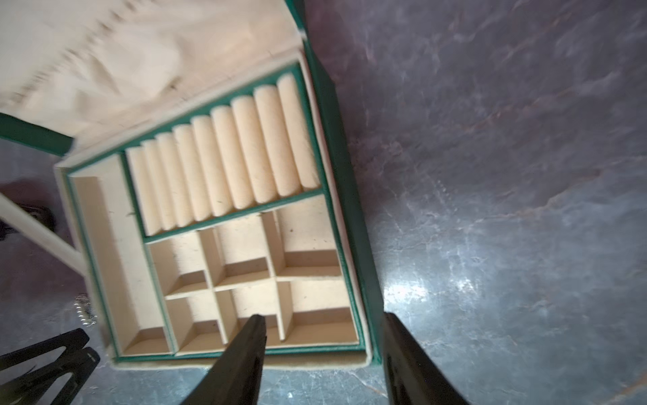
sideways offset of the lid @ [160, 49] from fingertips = 9.2 centimetres to the left
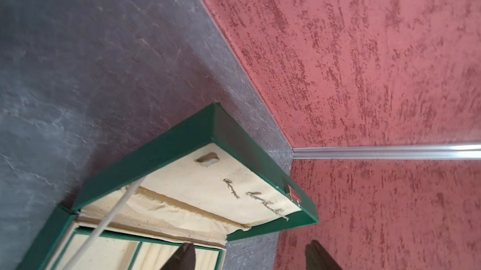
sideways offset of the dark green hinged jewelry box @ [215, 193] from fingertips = 3.9 centimetres to the left
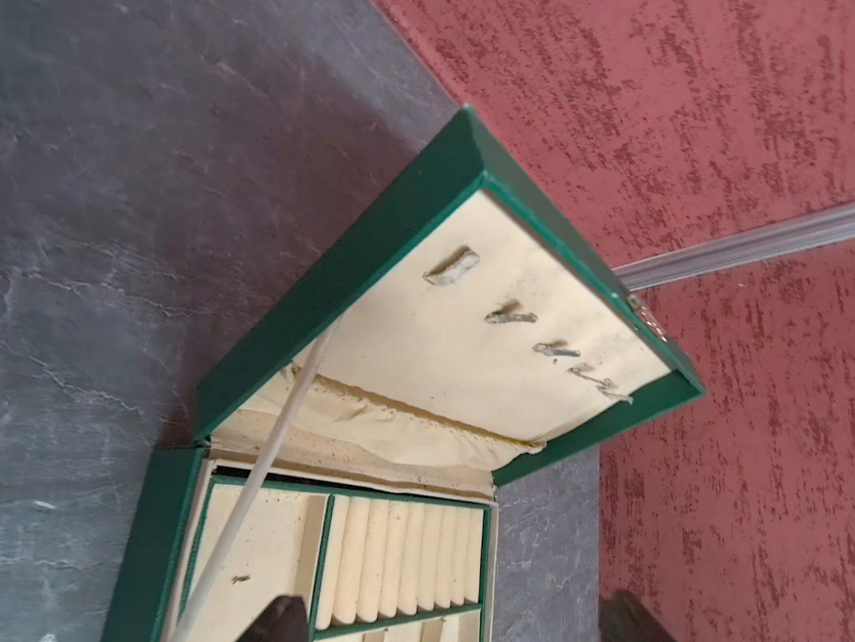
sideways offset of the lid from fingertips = 2.3 centimetres to the right
